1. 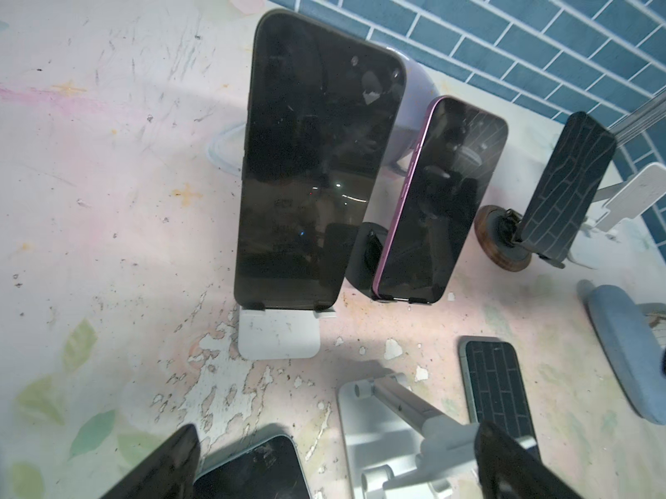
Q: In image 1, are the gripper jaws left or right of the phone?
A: left
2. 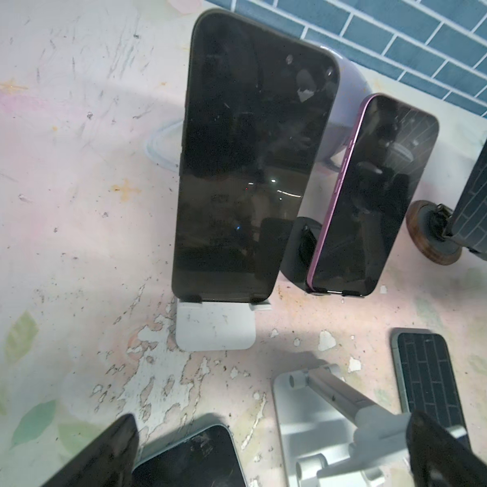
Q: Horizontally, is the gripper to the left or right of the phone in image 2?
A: left
